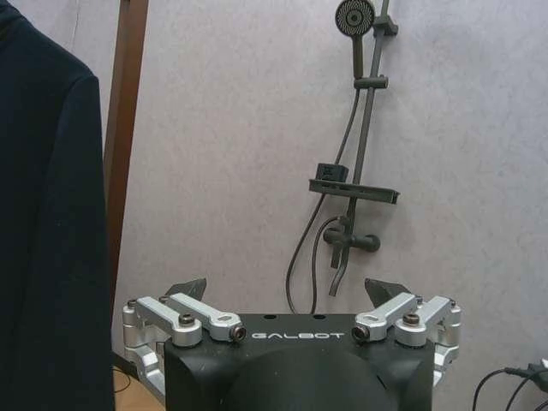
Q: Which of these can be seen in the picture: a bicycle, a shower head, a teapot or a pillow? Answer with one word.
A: Shower
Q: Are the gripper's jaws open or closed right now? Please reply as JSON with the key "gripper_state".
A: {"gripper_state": "open"}
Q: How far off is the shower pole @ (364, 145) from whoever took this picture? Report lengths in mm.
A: 1103 millimetres.
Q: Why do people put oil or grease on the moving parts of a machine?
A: Lubrication reduces friction, so the parts move smoothly and wear out more slowly.
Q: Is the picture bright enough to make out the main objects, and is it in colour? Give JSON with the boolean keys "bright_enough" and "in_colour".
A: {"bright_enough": true, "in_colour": true}
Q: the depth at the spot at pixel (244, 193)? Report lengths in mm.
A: 1407 millimetres.
